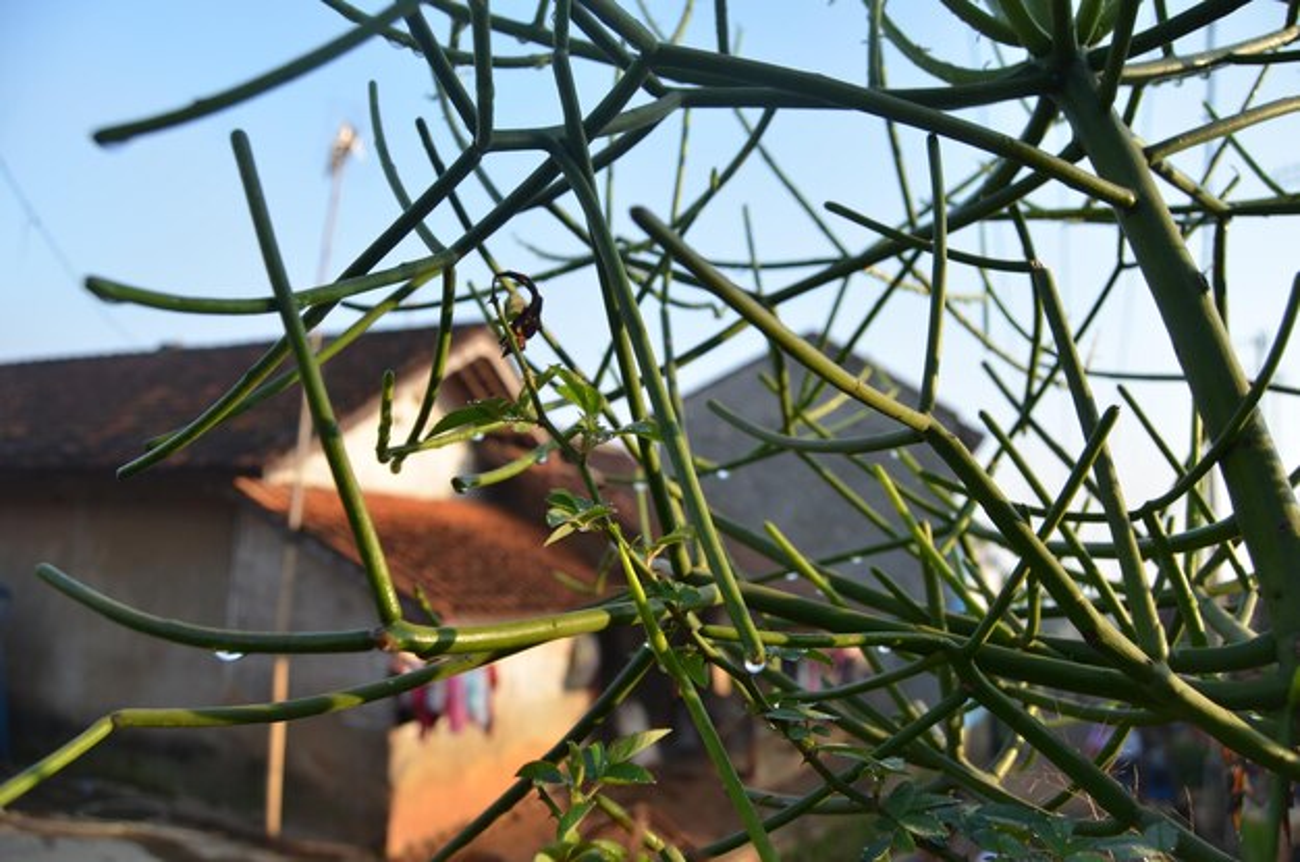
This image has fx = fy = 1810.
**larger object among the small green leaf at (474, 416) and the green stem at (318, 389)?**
The green stem.

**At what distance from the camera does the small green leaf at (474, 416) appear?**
About 0.520 metres.

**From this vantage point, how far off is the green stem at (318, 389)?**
About 0.493 metres.

